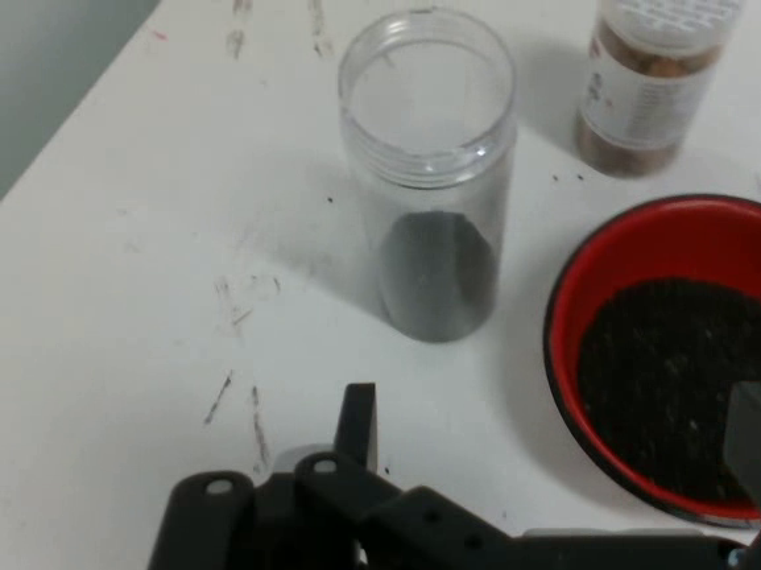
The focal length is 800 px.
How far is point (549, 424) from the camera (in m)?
0.404
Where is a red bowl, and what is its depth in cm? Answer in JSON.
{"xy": [743, 244], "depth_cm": 39.1}
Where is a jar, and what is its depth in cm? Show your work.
Location: (654, 49)
Edges: (590, 67), (703, 93)
Span in pixels = √((703 − 590)² + (93 − 67)²) = 116 px
True span ≈ 5.7 cm
Depth = focal length × true span ÷ span in pixels = 800 × 5.7 ÷ 116 = 39.3 cm
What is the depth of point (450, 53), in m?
0.277
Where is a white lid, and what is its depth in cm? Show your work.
Location: (675, 27)
Edges: (611, 27), (732, 27)
Span in pixels = 732 − 611 = 121 px
True span ≈ 5.2 cm
Depth = focal length × true span ÷ span in pixels = 800 × 5.2 ÷ 121 = 34.4 cm
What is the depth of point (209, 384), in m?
0.419
